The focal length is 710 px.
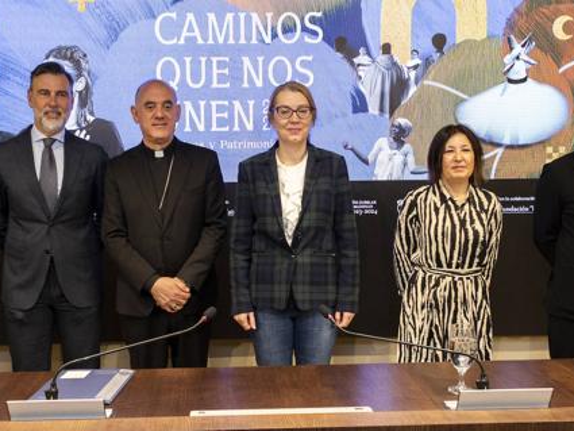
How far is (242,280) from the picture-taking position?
9.77 feet

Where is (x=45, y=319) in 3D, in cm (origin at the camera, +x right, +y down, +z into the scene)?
(-109, 47, 317)

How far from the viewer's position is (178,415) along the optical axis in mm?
1765

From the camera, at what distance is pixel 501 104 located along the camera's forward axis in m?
3.89

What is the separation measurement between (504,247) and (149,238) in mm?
1997

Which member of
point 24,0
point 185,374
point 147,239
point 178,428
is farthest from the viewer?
point 24,0

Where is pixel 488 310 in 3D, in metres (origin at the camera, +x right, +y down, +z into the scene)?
(0.86, 0.40, 3.07)

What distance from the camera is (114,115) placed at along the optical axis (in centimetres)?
378

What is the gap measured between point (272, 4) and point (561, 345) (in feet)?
7.27

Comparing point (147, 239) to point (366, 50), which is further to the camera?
point (366, 50)

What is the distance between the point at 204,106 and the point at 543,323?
222cm

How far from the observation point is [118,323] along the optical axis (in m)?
3.84

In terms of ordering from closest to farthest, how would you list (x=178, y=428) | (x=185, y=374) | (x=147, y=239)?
(x=178, y=428)
(x=185, y=374)
(x=147, y=239)

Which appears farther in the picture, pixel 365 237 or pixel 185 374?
pixel 365 237

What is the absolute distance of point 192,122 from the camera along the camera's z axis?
383 centimetres

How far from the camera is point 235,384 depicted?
6.71ft

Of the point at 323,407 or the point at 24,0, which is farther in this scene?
the point at 24,0

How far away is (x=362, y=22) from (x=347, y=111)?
48 centimetres

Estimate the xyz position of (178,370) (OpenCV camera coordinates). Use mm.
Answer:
(-336, 483, 2196)

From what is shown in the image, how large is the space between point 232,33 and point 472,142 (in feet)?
4.76

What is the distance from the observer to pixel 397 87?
3843mm

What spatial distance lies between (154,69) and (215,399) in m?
2.33

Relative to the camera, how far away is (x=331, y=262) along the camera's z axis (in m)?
2.98
